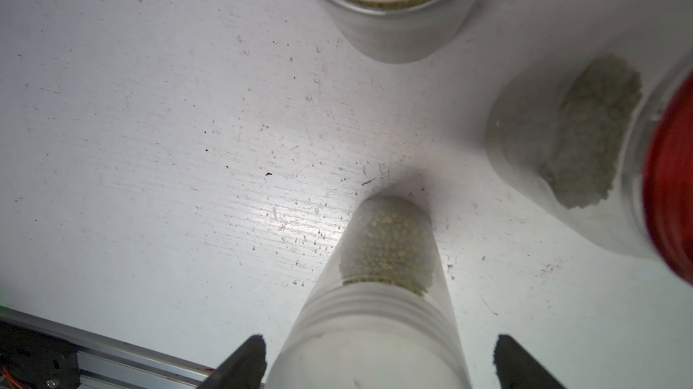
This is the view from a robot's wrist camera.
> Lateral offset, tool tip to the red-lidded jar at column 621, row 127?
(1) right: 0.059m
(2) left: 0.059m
1
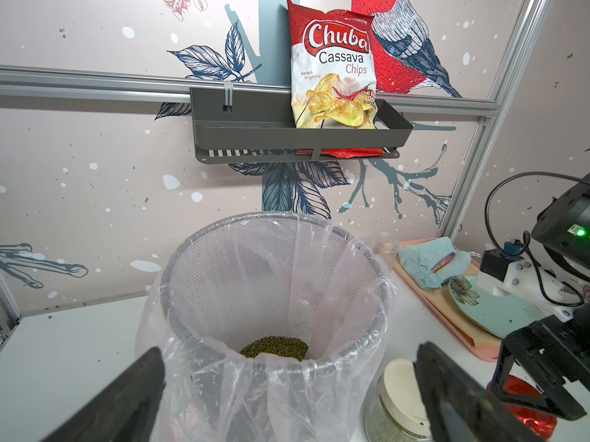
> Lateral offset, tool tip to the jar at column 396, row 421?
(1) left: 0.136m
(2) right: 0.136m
2
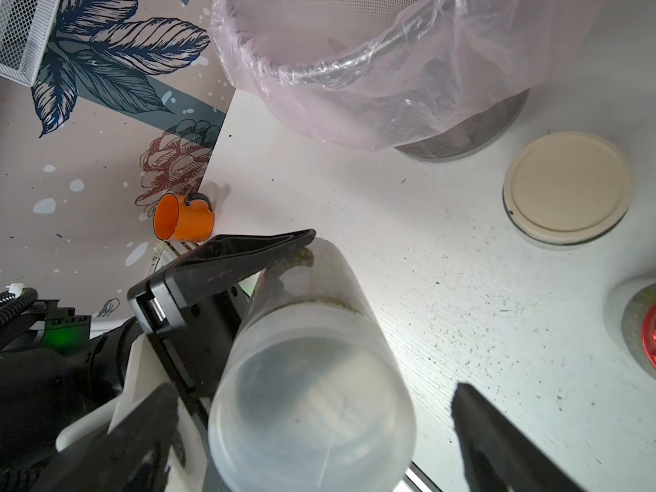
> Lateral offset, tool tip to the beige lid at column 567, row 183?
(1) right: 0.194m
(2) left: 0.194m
1
